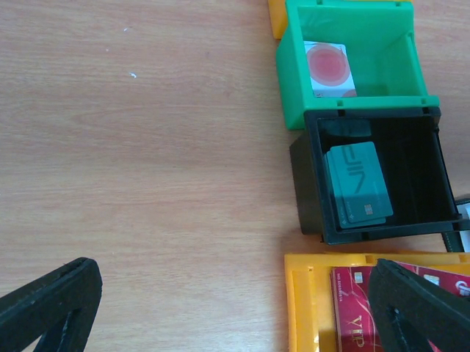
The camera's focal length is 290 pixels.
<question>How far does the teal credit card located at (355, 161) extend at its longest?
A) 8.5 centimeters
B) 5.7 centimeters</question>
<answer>A</answer>
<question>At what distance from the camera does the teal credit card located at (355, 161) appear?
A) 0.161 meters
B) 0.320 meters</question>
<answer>B</answer>
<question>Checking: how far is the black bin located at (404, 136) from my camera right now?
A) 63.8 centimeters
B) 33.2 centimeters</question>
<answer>B</answer>
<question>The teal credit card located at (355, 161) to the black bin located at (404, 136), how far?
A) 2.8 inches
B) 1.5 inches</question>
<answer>A</answer>
